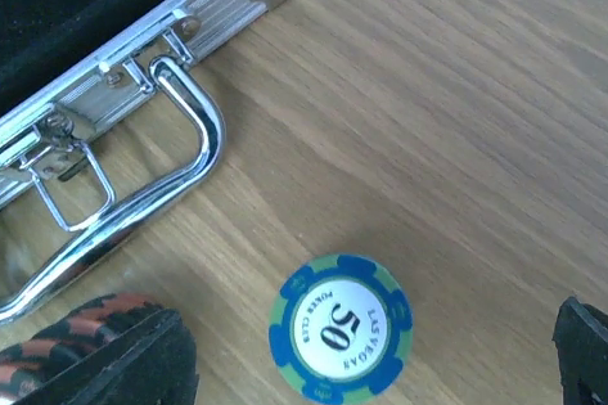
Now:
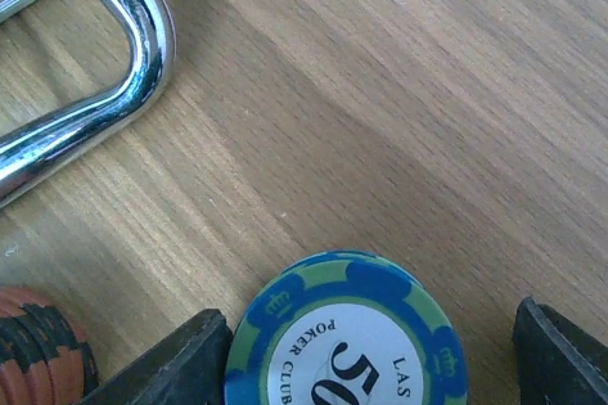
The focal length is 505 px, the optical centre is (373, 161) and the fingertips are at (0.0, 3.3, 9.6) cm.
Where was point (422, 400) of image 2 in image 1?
[386, 334]
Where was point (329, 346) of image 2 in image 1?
[329, 306]
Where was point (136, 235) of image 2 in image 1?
[207, 256]
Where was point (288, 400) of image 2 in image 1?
[307, 340]
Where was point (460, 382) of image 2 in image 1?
[408, 322]
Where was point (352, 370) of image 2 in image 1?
[344, 319]
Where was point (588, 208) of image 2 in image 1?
[494, 215]
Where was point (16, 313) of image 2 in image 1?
[127, 311]
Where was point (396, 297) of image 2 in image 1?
[368, 274]
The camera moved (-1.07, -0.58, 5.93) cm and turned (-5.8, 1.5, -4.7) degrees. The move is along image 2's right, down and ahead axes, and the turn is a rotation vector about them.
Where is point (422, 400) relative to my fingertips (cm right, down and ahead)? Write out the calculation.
In image 1: (386, 334)
Lens distortion: small
With the camera's turn undone = (386, 334) rotated by (5.8, -1.5, 4.7) degrees = (361, 279)
Parallax in y = 279 - 400 = -121 px
Pixels from centre = 279 - 161 = 118 px
Depth = (focal length × move down - pixels from centre × move ahead) / parallax = (505 × (-0.58) - 118 × 5.93) / (-121) = (-292.9 - 699.74) / (-121) = -992.64 / (-121) = 8.2 cm
Right of the camera = (x - centre x) × depth / focal length = (422 - 373) × 8.2 / 505 = 0.8 cm
Down from the camera = (y - centre y) × depth / focal length = (400 - 161) × 8.2 / 505 = 3.9 cm
From the fingertips = (right, down, depth) - fingertips = (0.8, 3.9, 8.2) - (0.0, 3.3, 9.6) = (0.8, 0.6, -1.4) cm
If I closed now, would that point be between the fingertips? yes
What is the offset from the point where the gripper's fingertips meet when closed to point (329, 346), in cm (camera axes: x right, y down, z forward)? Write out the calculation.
In image 1: (329, 306)
Lens distortion: small
With the camera's turn undone = (329, 306) rotated by (5.8, -1.5, 4.7) degrees = (307, 248)
Parallax in y = 248 - 346 = -98 px
Pixels from centre = 248 - 161 = 87 px
Depth = (focal length × move down - pixels from centre × move ahead) / parallax = (505 × (-0.58) - 87 × 5.93) / (-98) = (-292.9 - 515.91) / (-98) = -808.81 / (-98) = 8.3 cm
Right of the camera = (x - centre x) × depth / focal length = (329 - 373) × 8.3 / 505 = -0.7 cm
Down from the camera = (y - centre y) × depth / focal length = (346 - 161) × 8.3 / 505 = 3.0 cm
From the fingertips = (right, down, depth) - fingertips = (-0.7, 3.0, 8.3) - (0.0, 3.3, 9.6) = (-0.7, -0.3, -1.3) cm
If I closed now, would that point be between the fingertips? yes
